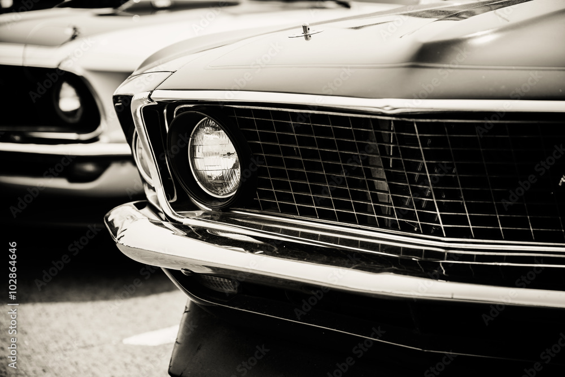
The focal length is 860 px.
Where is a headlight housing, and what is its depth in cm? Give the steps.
Location: (209, 159)
Edges: (180, 113), (237, 200)
Size in the image = sqrt((237 - 180)^2 + (200 - 113)^2) = 104 px
Physical size ≈ 19.1 cm
Distance from the camera = focal length * physical size / size in the image = 860 * 19.1 / 104 = 157.9 cm
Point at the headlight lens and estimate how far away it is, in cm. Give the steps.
Location: (213, 159)
Edges: (201, 120), (225, 196)
Size in the image = sqrt((225 - 201)^2 + (196 - 120)^2) = 80 px
Physical size ≈ 14.8 cm
Distance from the camera = focal length * physical size / size in the image = 860 * 14.8 / 80 = 159.1 cm
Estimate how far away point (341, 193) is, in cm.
150.2
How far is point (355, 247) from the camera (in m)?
1.437
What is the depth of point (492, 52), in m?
1.363
